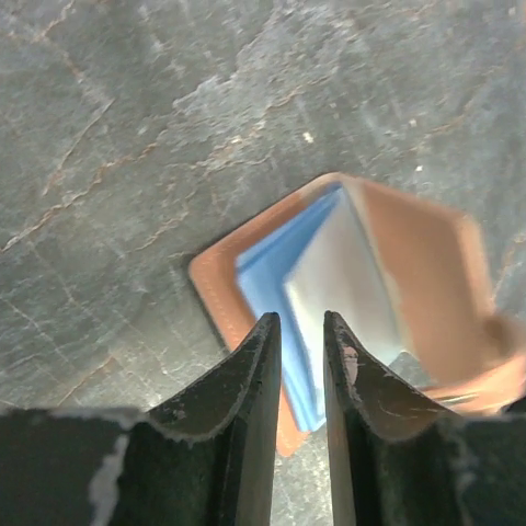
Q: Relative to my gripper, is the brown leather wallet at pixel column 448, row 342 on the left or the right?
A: Right.
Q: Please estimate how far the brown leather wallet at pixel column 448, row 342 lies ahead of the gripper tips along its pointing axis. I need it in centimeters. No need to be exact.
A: 2 centimeters.
